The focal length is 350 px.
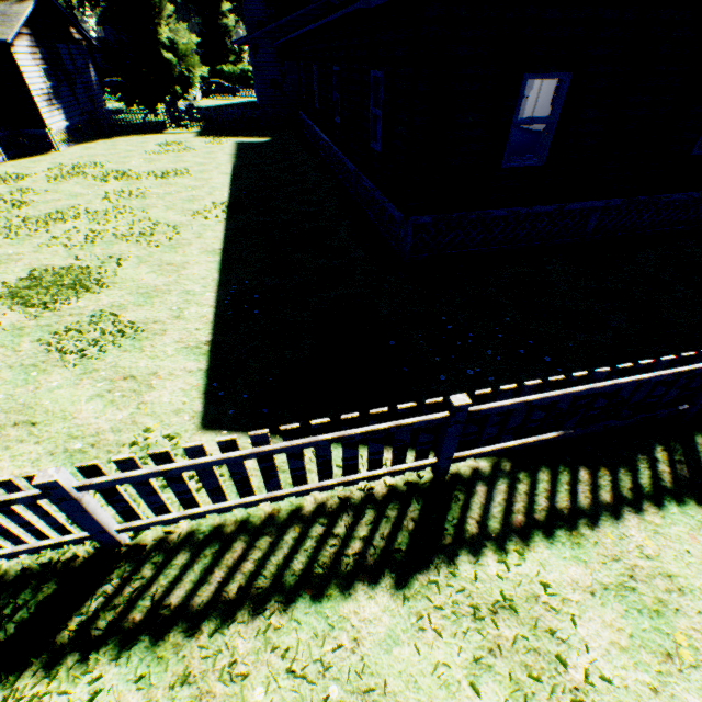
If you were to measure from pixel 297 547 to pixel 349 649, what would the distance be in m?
0.96

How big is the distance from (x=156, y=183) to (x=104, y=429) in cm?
1278

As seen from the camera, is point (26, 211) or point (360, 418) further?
point (26, 211)

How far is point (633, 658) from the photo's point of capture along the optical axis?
2.91 m

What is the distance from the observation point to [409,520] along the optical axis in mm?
3781

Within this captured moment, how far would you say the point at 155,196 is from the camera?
1236 cm

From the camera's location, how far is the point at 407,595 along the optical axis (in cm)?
320

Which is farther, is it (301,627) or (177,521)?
(177,521)

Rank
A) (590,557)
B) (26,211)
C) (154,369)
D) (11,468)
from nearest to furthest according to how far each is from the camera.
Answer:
(590,557) → (11,468) → (154,369) → (26,211)

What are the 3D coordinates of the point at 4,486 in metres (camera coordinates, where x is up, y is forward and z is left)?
(-1.08, 2.80, 2.77)

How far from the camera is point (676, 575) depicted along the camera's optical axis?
337cm

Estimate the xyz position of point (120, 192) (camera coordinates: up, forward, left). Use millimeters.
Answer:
(5856, 12969, 8531)

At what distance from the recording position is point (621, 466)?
168 inches

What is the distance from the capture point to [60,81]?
64.6 ft

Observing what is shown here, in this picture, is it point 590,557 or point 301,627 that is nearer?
point 301,627

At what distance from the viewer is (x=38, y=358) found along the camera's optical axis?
5.86 metres

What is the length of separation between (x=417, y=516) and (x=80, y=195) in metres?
15.7

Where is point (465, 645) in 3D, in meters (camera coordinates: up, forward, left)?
(-2.50, 2.98, -0.97)

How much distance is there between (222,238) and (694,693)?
11.0 meters

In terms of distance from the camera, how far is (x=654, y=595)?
325 cm

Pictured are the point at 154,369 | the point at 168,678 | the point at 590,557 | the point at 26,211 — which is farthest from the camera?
the point at 26,211

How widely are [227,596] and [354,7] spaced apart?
7.78m

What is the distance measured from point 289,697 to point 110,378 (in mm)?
4826
